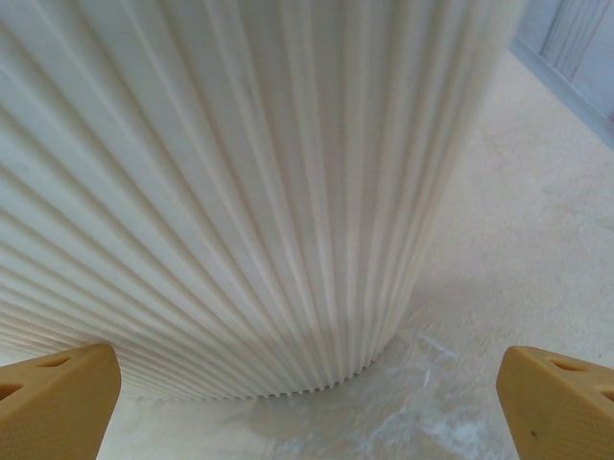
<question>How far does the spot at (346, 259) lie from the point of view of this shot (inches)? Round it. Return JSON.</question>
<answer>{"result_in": 3}</answer>
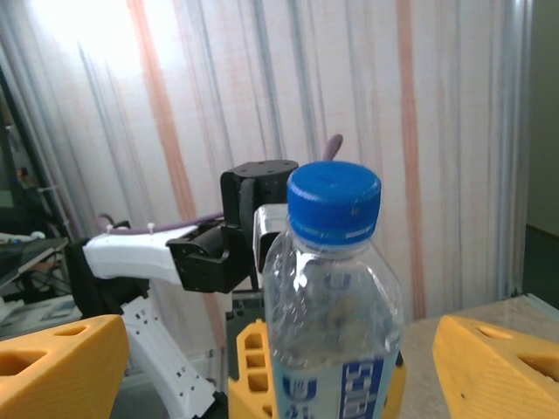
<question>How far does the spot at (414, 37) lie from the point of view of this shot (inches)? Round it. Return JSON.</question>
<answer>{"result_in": 28}</answer>
